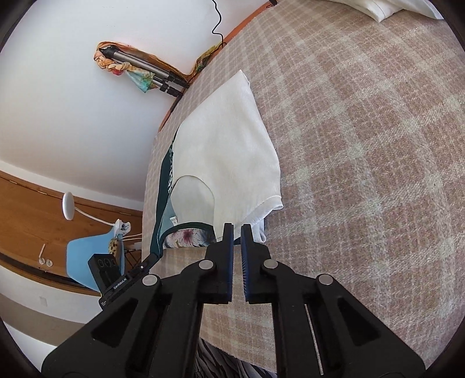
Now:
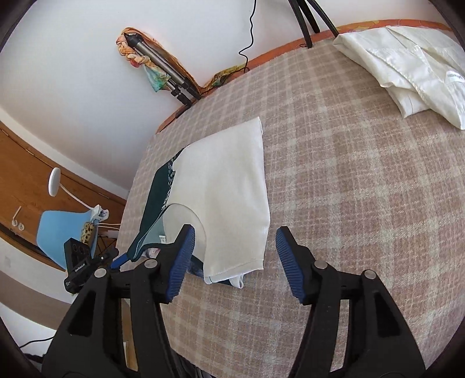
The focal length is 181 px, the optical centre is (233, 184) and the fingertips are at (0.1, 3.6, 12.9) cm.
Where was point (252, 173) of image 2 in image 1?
[248, 119]
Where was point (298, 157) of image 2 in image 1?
[289, 88]
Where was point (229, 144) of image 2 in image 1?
[219, 103]
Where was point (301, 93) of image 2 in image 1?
[277, 39]
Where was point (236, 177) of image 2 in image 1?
[233, 128]
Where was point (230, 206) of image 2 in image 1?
[233, 158]
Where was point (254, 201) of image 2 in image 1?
[256, 144]
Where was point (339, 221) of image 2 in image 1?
[351, 127]
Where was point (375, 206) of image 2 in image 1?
[384, 100]
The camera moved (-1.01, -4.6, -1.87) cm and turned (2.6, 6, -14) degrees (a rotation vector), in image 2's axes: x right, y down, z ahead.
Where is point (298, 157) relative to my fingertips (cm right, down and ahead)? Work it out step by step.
Same point in image 1: (289, 88)
Lens distortion: too large to triangulate
Estimated depth ~ 18.5 cm
Right of the camera ~ 7.0 cm
Down from the camera ~ -3.0 cm
From the fingertips = (right, down, depth) - fingertips = (7.0, -3.0, 18.5) - (0.1, 3.6, 12.9) = (6.9, -6.6, 5.6) cm
Between the fingers? no
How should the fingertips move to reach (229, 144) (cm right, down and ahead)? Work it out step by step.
Same point in image 1: (219, 103)
Lens distortion: too large to triangulate
Estimated depth ~ 26.0 cm
Right of the camera = (x - centre x) * depth / focal length = (229 - 233) * 26.0 / 181 = -0.6 cm
Down from the camera = (y - centre y) * depth / focal length = (144 - 184) * 26.0 / 181 = -5.7 cm
From the fingertips = (right, down, depth) - fingertips = (-0.6, -5.7, 26.0) - (0.1, 3.6, 12.9) = (-0.7, -9.3, 13.1) cm
Between the fingers? no
